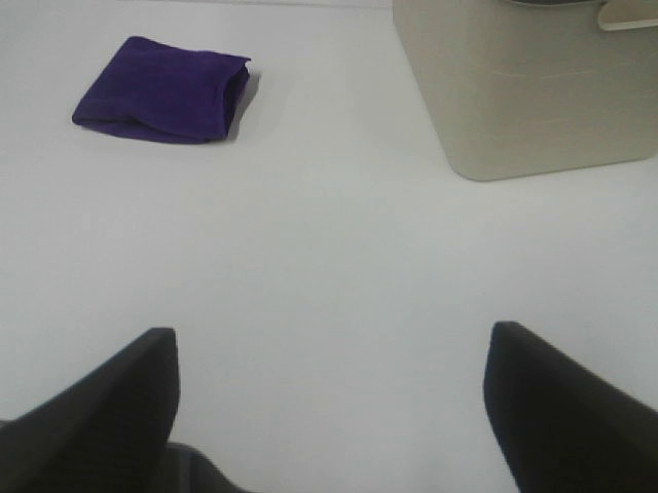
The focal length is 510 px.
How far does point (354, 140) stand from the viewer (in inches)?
21.24

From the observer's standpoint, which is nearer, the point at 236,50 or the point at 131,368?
the point at 131,368

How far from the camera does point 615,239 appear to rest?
448 mm

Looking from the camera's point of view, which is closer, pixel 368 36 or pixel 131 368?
pixel 131 368

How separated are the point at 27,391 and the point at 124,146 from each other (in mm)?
264

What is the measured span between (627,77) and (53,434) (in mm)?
443

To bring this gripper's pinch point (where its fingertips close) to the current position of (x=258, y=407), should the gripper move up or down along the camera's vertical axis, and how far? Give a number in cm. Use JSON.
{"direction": "down", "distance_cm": 9.9}

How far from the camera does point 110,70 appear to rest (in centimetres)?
56.7

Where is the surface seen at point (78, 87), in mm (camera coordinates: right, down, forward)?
(-297, -168, 616)

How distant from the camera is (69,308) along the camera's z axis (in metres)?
0.439

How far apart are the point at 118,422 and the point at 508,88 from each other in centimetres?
37.8

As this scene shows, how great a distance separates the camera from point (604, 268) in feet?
1.417

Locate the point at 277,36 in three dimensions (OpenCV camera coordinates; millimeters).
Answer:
(-66, -245, 656)

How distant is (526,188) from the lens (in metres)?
0.487

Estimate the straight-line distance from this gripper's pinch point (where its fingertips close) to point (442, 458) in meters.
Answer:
0.272

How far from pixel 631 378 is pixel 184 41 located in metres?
0.602

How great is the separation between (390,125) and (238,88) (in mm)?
173

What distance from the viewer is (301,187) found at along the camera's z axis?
505 mm

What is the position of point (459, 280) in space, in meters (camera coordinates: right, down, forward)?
(0.109, 0.044, 0.432)

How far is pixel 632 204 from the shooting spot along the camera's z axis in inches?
18.47

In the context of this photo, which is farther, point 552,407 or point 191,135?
point 191,135

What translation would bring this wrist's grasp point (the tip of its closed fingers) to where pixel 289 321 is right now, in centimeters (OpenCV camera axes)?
(-3.3, 4.5, 29.7)

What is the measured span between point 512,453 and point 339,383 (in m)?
0.287

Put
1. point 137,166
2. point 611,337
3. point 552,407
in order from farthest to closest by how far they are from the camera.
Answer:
point 137,166
point 611,337
point 552,407

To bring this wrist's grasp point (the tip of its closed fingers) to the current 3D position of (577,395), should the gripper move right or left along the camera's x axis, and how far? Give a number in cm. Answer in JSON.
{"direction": "right", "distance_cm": 4.0}

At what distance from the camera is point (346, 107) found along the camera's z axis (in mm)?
570

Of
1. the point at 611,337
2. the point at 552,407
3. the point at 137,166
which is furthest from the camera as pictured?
the point at 137,166
